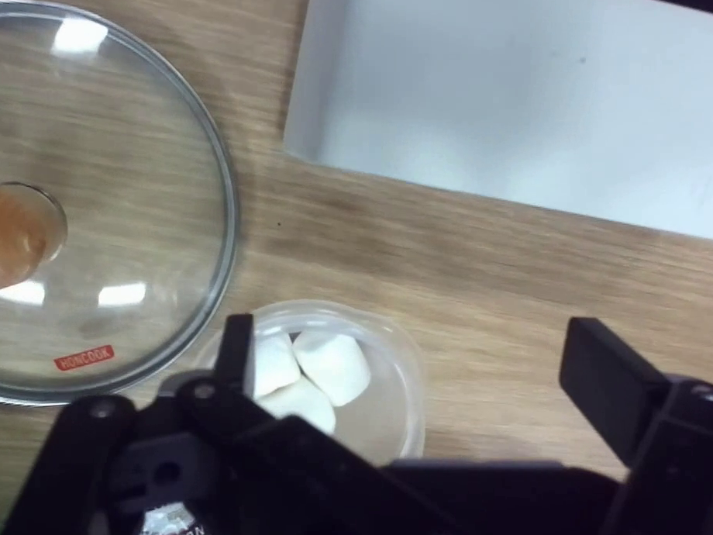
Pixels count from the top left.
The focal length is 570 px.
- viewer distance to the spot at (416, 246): 0.27 metres
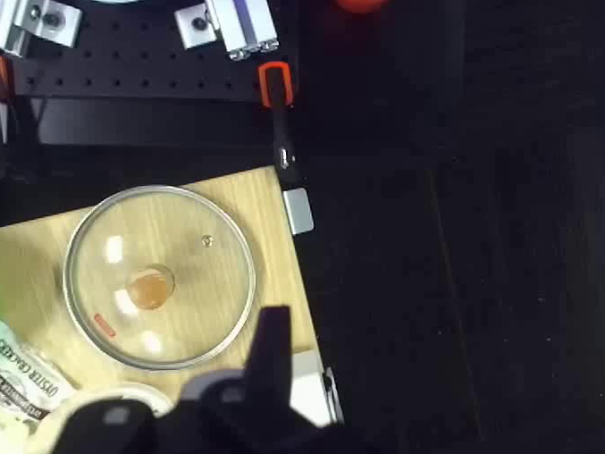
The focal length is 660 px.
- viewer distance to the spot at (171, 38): 0.59 metres
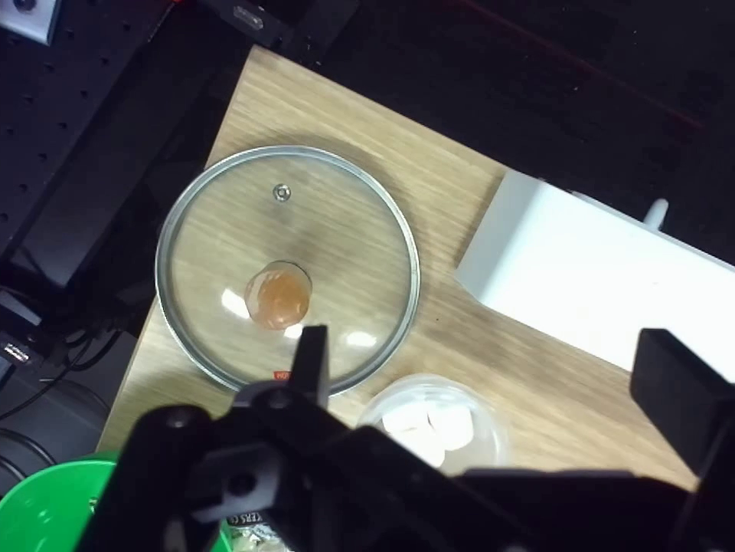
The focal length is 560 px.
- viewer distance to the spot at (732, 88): 1.04 metres
